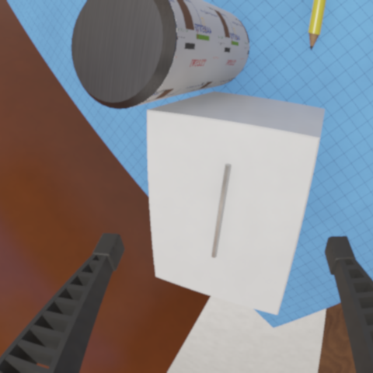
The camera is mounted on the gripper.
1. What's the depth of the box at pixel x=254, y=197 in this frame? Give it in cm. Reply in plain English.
The picture puts the box at pixel x=254, y=197 at a depth of 14.6 cm.
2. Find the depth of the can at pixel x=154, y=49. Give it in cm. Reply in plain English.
The distance between the lens and the can at pixel x=154, y=49 is 11.4 cm.
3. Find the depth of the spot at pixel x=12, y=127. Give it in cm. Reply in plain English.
The camera is separated from the spot at pixel x=12, y=127 by 50.1 cm.
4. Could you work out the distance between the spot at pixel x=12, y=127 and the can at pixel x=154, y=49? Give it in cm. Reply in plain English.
distance from the spot at pixel x=12, y=127 to the can at pixel x=154, y=49 is roughly 51.3 cm
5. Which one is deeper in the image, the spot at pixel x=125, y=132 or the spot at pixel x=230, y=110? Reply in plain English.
When the spot at pixel x=230, y=110 and the spot at pixel x=125, y=132 are compared by camera distance, the farther is the spot at pixel x=125, y=132.
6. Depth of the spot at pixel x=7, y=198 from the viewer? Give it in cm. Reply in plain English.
Along the camera's viewing axis, the spot at pixel x=7, y=198 is 43.0 cm out.
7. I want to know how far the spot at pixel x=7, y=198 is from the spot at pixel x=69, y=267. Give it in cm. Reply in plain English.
The straight-line distance between the spot at pixel x=7, y=198 and the spot at pixel x=69, y=267 is 15.5 cm.
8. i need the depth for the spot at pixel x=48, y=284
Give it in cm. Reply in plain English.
The depth of the spot at pixel x=48, y=284 is 40.3 cm.
